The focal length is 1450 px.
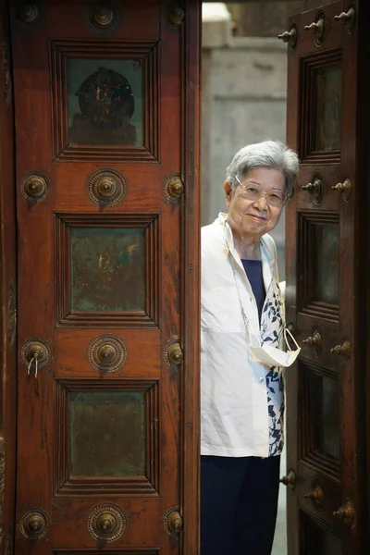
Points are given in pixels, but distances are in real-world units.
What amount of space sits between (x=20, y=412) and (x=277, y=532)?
2947 mm

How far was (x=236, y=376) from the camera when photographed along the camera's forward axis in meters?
4.97

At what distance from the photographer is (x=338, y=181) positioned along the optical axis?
16.5 feet

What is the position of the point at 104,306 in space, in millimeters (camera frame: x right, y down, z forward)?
(-251, 92, 4557)

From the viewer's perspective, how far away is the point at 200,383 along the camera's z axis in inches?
185

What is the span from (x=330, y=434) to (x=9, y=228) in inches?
64.0

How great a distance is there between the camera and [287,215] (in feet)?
18.7

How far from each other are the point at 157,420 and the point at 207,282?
2.09 ft

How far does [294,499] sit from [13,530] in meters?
1.52

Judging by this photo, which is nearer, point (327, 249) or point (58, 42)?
point (58, 42)

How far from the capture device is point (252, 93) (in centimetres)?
1258

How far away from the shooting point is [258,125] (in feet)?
41.7

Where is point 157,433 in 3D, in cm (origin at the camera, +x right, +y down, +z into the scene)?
(-9, 50, 461)

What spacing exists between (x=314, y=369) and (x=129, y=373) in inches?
43.0

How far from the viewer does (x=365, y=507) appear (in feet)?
16.0

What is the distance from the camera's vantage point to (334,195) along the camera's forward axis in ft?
16.8

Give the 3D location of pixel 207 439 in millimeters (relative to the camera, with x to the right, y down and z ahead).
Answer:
(78, 559, 4992)

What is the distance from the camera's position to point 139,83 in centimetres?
444

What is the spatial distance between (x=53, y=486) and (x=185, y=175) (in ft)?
3.52

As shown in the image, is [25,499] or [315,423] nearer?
[25,499]

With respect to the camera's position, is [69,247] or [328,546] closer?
[69,247]
